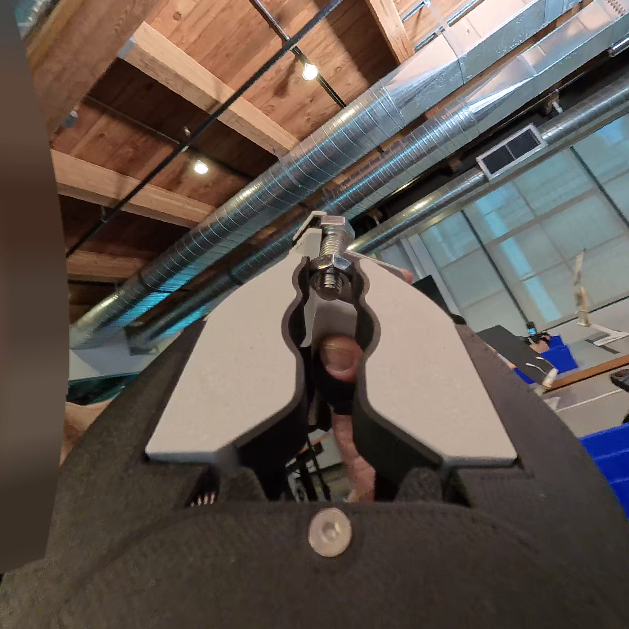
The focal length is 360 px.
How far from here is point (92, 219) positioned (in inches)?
134.77

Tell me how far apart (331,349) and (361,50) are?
3451 mm

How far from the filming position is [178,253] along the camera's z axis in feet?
12.19

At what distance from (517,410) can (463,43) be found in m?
3.18

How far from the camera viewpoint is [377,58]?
9.481 feet

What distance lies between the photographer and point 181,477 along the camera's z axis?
64mm

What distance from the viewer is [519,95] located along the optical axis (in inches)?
113.54

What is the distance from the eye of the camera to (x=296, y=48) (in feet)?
7.98

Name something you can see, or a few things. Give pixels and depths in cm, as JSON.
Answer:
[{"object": "threaded bolt", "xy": [332, 239], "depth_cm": 14.6}]

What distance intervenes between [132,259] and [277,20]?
3.02m

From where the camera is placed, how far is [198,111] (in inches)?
107.59

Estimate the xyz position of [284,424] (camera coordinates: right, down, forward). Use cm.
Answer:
(-0.6, 2.1, 7.3)

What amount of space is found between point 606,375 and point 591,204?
3.98m

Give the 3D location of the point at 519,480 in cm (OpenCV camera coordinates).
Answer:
(3.5, 2.7, 6.2)

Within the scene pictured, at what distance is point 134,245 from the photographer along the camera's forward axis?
4033 millimetres
